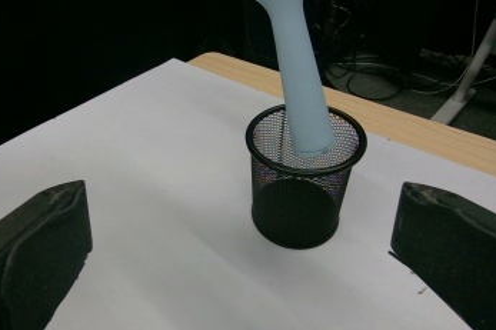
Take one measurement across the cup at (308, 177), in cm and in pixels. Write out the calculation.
Actual size ≈ 7.2 cm
Edges: (252, 174), (348, 180)
Size in pixels = √((348 - 252)² + (180 - 174)²) = 96 px
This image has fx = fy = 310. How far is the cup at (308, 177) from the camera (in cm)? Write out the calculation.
Distance from the camera = focal length · actual size / size in pixels = 310 · 7.2 / 96 = 23.2 cm
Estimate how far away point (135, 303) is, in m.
0.258
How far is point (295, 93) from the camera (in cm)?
19.3
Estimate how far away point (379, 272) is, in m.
0.256
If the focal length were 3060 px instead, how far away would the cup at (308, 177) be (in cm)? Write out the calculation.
Distance from the camera = focal length · actual size / size in pixels = 3060 · 7.2 / 96 = 229.5 cm
